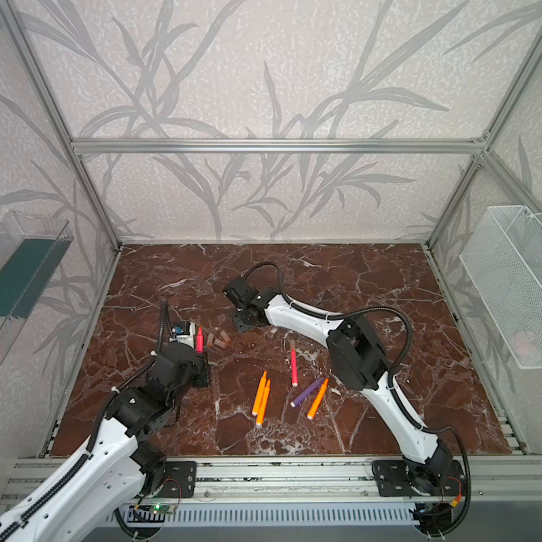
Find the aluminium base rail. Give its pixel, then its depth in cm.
(174, 480), 74.5 cm
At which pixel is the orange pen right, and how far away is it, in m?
(314, 407), 0.849 m
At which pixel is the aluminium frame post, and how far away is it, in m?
(37, 70), 0.800 m
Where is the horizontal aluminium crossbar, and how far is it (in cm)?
(454, 147), 96.8 cm
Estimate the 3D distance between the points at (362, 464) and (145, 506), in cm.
49.8
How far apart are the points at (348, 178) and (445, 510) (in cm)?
90.3
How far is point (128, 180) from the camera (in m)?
1.072
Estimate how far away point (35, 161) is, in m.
0.850
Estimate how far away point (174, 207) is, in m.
1.157
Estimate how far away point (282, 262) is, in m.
1.183
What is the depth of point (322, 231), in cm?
125.7
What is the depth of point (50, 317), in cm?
91.1
